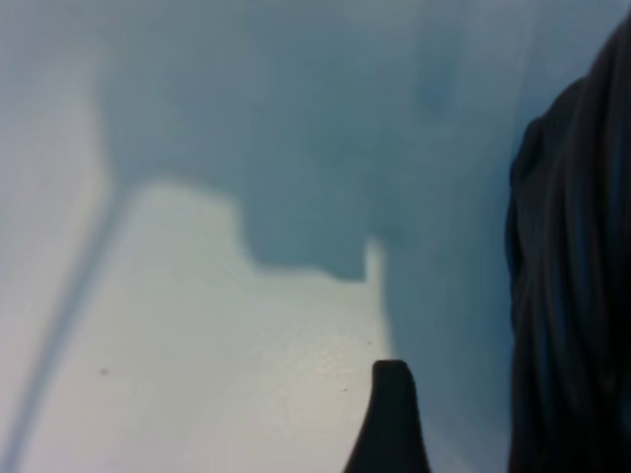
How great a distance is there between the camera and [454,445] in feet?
0.48
